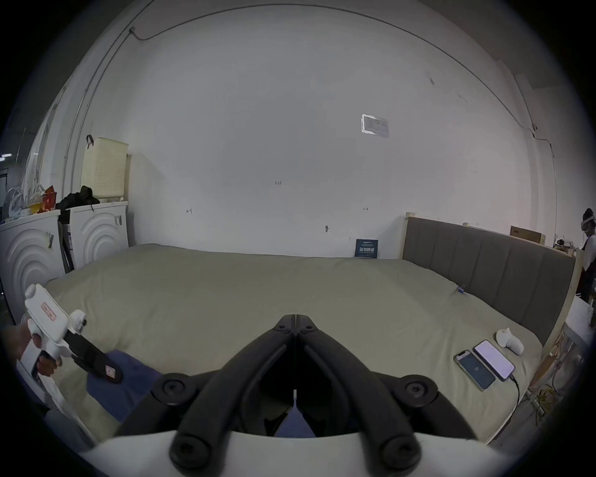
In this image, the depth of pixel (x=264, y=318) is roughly 18.5 in.
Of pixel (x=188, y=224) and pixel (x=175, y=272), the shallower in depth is pixel (x=175, y=272).
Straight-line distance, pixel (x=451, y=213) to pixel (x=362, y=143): 41.5 in.
